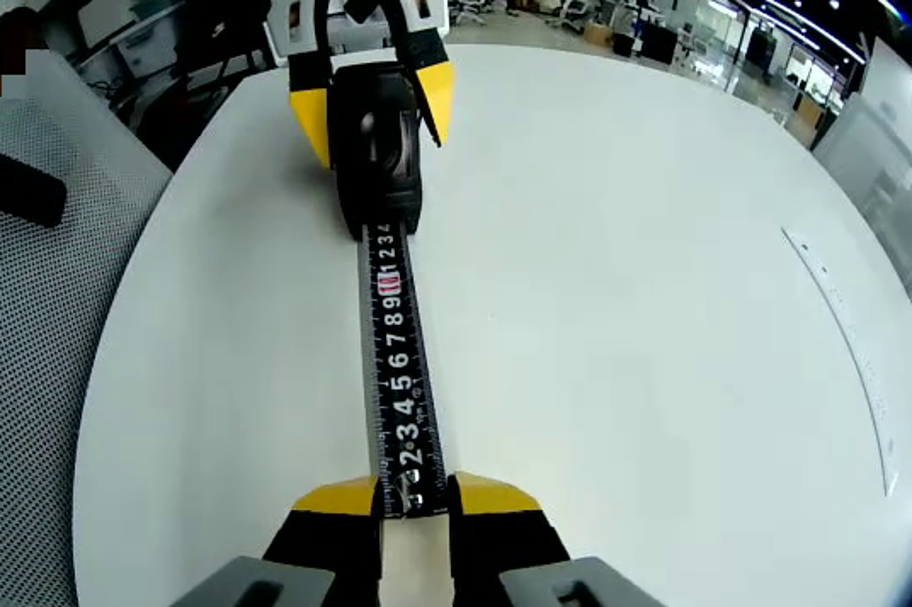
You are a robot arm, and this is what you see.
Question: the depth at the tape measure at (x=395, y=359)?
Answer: 14.7 cm

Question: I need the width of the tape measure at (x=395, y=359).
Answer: 2.4 cm

